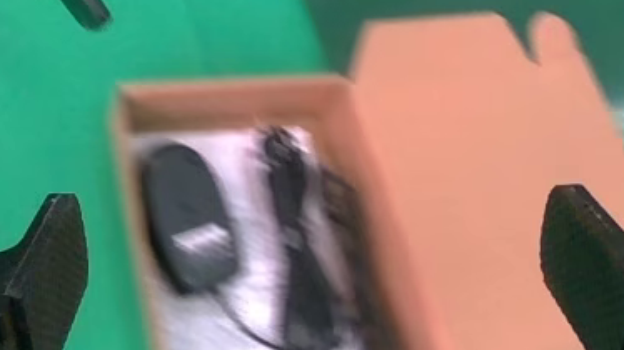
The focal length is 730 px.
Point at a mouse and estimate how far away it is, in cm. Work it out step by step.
Location: (186, 207)
Edge pixels: (160, 146), (213, 290)
Apparent size = √((213 − 160)² + (290 − 146)²) = 153 px
Physical size ≈ 10.9 cm
Depth = focal length × physical size ÷ apparent size = 730 × 10.9 ÷ 153 = 52.0 cm
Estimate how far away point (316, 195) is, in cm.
55.6
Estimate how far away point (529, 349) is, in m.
0.494
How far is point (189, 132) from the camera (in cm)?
54.5
